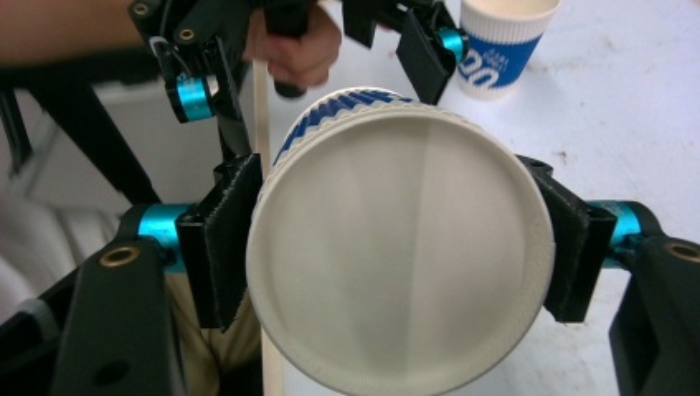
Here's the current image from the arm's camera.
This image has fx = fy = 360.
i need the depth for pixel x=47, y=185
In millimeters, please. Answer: Pixel x=47, y=185 sits about 1218 mm away.
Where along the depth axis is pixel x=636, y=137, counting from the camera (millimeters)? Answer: The depth is 319 mm.
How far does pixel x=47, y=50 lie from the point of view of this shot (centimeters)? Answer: Looks like 35.9 cm.
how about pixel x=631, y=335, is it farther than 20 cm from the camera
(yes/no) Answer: No
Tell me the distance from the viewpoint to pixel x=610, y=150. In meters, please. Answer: Estimated at 0.314 m.
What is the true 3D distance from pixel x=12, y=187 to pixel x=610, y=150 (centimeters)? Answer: Estimated: 156.6 cm.
